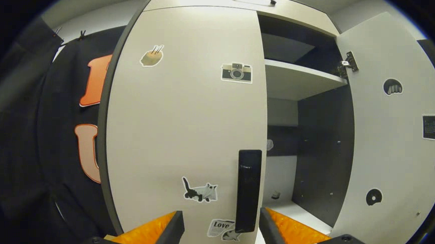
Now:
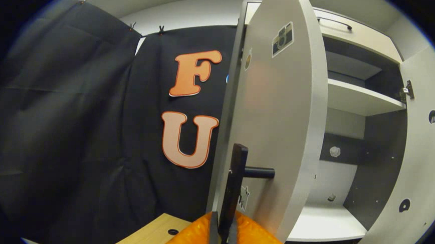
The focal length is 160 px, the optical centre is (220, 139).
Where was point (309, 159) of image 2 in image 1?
moved
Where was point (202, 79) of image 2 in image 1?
hidden
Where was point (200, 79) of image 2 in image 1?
hidden
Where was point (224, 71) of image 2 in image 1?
hidden
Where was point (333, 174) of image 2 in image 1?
[273, 165]
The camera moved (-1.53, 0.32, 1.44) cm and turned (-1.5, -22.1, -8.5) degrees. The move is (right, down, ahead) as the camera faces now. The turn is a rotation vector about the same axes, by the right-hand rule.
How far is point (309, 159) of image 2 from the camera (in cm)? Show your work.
Same point in image 1: it moved, so can't triangulate
Estimated depth ≈ 8.4 cm
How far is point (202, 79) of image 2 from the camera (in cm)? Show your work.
Same point in image 1: hidden, so can't triangulate
Estimated depth ≈ 68.3 cm
